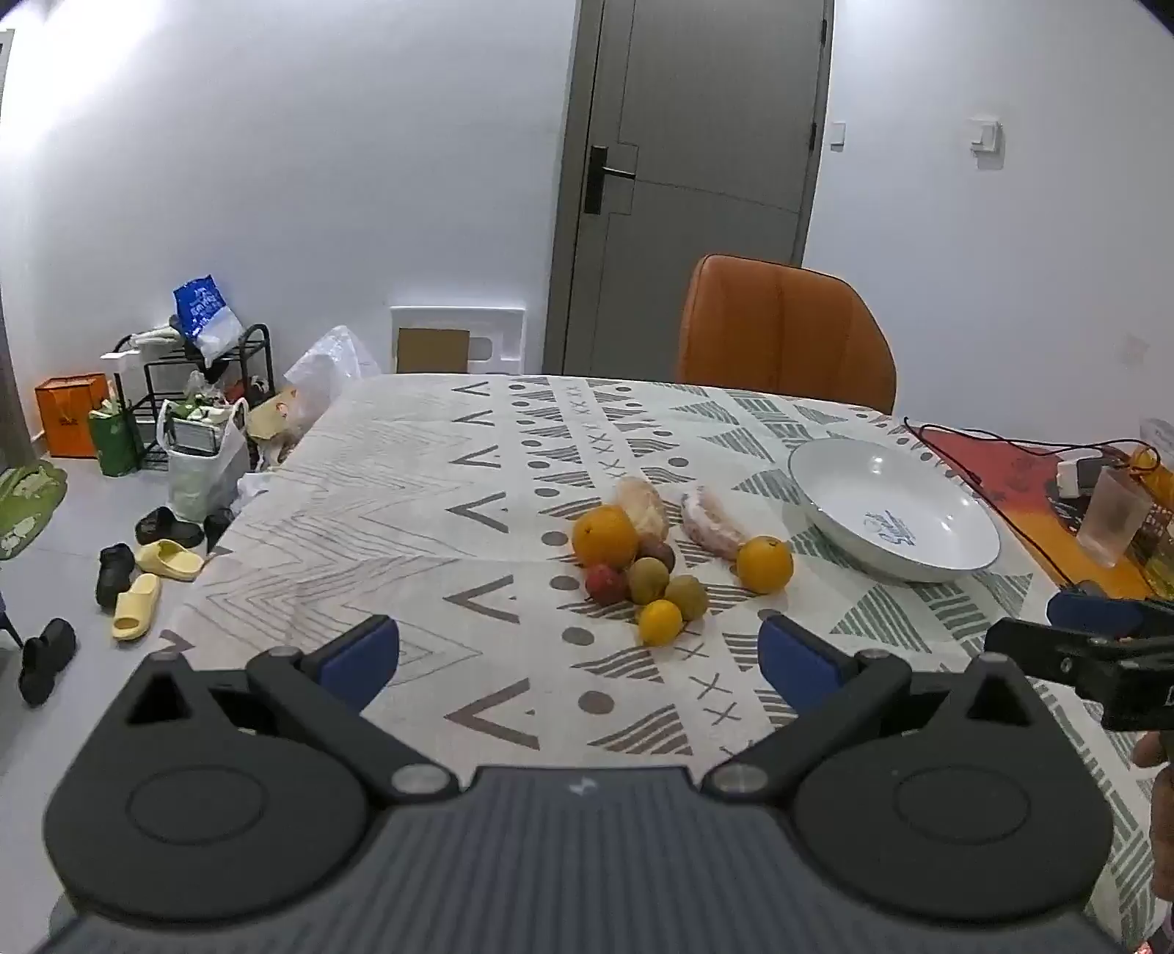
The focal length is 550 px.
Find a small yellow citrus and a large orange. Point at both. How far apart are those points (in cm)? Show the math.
Small yellow citrus: pixel (662, 621), depth ≈ 29.1 cm
Large orange: pixel (605, 534), depth ≈ 33.0 cm
Offset across the image ≈ 5.4 cm
Depth offset = 33.0 - 29.1 = 3.9 cm
Straight-line distance = √(offset across the image² + depth offset²) = √(5.4² + 3.9²) = 6.7 cm
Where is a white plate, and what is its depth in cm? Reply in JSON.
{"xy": [882, 505], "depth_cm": 45.2}
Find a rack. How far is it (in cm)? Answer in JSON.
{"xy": [254, 343], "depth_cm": 158.4}
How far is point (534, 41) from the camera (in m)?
1.28
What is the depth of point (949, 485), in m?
0.44
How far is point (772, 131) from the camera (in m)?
1.49
